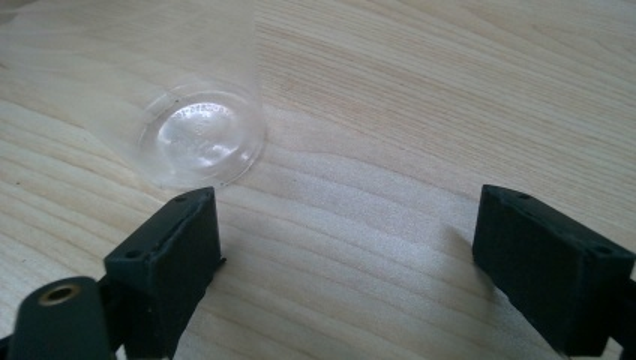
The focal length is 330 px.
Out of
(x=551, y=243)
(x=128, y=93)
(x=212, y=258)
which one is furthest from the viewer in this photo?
(x=128, y=93)

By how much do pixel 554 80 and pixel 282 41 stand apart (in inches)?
4.74

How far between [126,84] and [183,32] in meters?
0.038

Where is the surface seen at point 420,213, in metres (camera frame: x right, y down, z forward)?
(0.035, 0.011, 0.109)

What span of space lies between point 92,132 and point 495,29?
183mm

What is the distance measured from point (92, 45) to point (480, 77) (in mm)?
175

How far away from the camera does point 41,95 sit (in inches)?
5.27

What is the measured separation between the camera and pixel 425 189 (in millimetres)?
114

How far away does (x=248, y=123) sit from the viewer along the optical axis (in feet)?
0.414

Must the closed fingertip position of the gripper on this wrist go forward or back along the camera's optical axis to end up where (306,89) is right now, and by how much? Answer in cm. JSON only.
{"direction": "forward", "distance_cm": 2.4}

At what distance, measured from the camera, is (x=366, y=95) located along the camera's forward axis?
135mm

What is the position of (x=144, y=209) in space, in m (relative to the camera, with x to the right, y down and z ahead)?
(-0.058, 0.009, 0.109)

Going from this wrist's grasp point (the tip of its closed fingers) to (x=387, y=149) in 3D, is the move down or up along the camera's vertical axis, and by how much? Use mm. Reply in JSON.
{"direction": "up", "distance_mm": 20}

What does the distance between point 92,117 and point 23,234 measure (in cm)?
4.9

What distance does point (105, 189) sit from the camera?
113mm

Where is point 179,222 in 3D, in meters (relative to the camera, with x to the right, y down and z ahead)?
(-0.030, 0.009, 0.070)

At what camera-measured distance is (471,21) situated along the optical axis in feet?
0.516

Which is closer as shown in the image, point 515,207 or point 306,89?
point 515,207

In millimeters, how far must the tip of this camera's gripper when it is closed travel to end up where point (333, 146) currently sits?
24

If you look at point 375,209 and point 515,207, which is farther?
point 375,209

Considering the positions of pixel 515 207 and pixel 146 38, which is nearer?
pixel 515 207

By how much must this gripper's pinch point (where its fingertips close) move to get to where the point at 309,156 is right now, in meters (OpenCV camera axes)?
(-0.012, -0.017, 0.008)

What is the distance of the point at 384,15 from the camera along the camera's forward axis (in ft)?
0.523

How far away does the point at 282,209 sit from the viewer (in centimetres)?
11.0

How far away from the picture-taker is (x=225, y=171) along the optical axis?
0.115 meters

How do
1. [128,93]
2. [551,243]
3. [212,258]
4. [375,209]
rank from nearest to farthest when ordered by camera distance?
[551,243]
[212,258]
[375,209]
[128,93]

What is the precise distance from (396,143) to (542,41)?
3.73 inches
